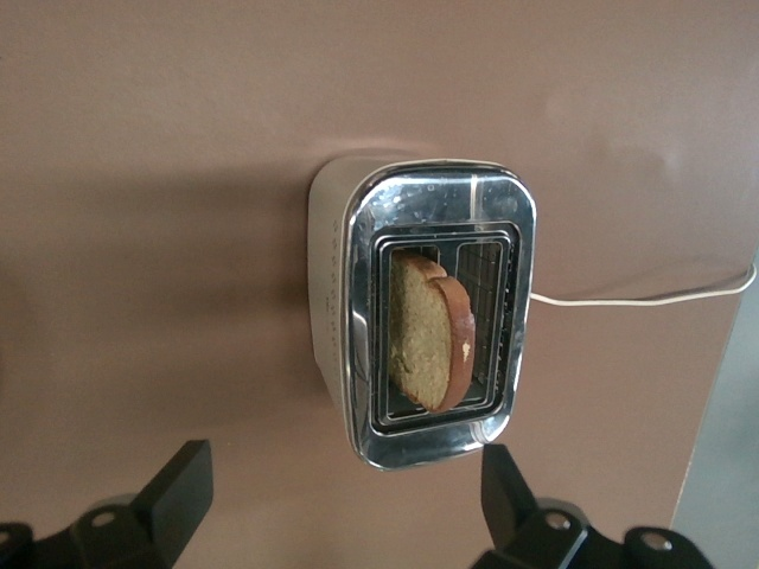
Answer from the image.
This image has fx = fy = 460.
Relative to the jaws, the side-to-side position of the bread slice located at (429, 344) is 4.5 cm right.
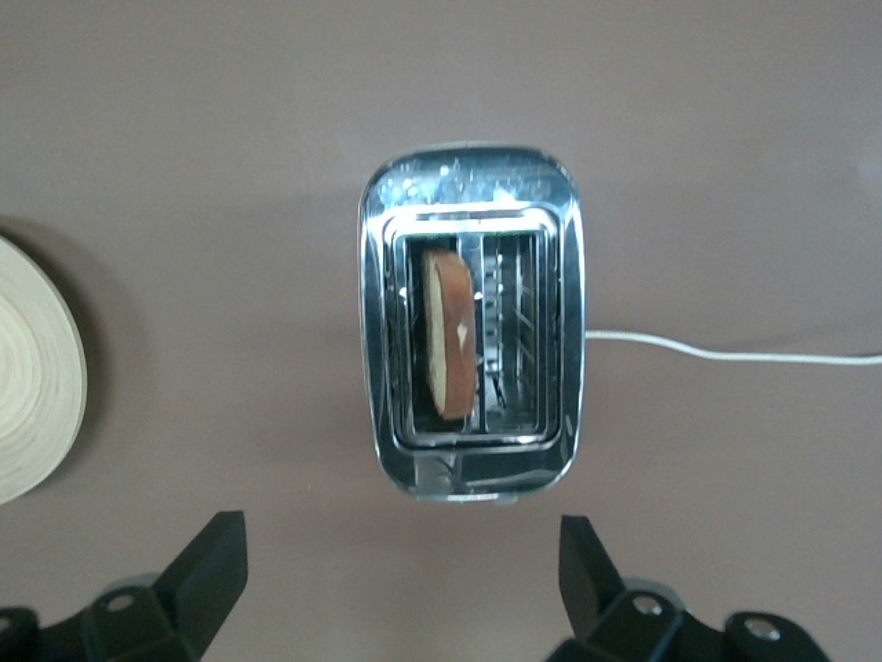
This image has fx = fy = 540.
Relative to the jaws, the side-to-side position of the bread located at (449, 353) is 1.6 cm right.
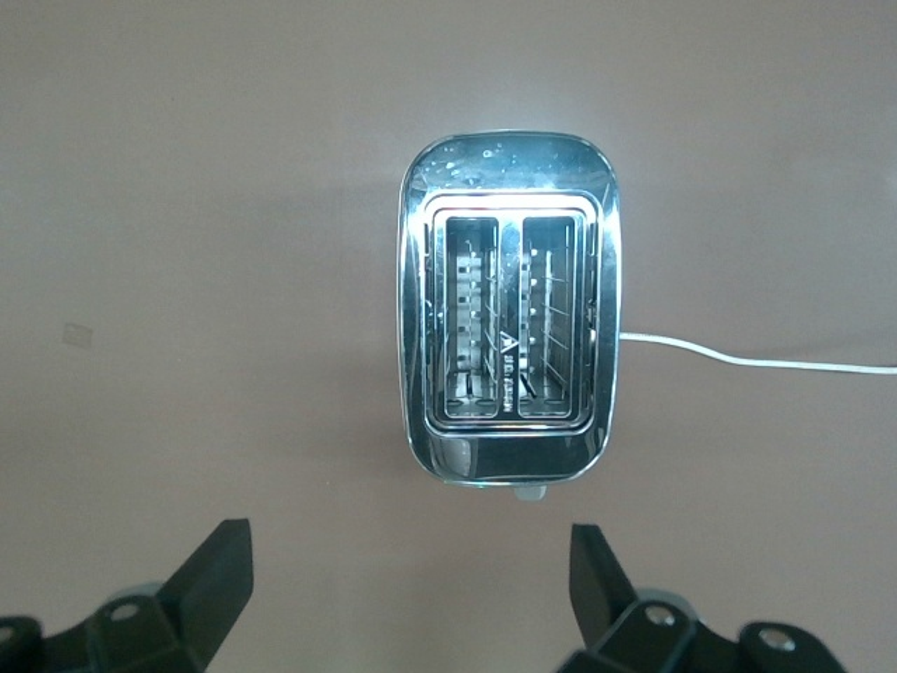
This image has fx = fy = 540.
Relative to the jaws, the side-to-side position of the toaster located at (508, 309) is 5.2 cm right.
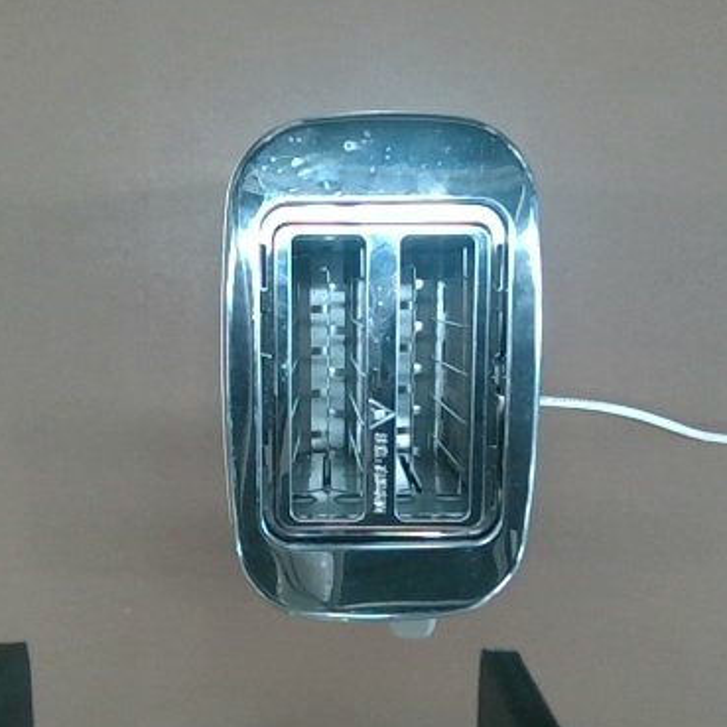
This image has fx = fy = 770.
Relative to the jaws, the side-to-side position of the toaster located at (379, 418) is 4.6 cm right.
